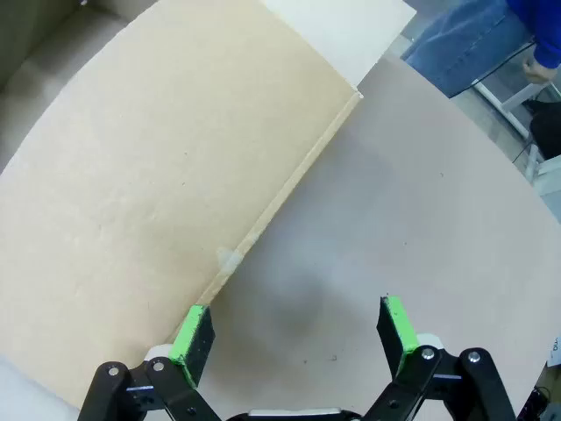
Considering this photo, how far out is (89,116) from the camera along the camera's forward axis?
121mm

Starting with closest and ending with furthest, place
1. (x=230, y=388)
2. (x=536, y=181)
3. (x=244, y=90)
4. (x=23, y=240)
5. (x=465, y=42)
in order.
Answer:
(x=23, y=240), (x=244, y=90), (x=230, y=388), (x=465, y=42), (x=536, y=181)

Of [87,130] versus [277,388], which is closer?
[87,130]

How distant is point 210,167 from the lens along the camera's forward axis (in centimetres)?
14.4

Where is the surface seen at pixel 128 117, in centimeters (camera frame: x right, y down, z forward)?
(-6.9, -4.5, 12.8)

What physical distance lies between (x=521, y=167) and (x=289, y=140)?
181.1 cm

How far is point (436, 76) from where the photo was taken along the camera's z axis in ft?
2.52

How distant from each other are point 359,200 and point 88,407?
0.834 feet

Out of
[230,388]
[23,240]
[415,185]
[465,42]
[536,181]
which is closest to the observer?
[23,240]

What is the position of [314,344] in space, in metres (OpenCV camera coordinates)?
(0.028, 0.106, 0.253)

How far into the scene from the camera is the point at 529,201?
0.31m

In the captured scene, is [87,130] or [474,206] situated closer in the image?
[87,130]

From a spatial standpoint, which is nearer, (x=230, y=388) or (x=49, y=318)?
(x=49, y=318)

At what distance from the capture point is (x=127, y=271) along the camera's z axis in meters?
0.13

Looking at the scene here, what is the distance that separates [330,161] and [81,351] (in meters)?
0.24

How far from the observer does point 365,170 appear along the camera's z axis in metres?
0.28

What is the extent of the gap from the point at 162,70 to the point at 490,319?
0.36 meters

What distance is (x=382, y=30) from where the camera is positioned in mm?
201

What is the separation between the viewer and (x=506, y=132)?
1.43 m

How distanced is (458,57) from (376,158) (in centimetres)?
64.5

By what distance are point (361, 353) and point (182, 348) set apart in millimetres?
200

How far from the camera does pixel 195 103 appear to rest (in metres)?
0.14

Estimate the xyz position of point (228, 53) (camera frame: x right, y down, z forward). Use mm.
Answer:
(-27, -83, 144)
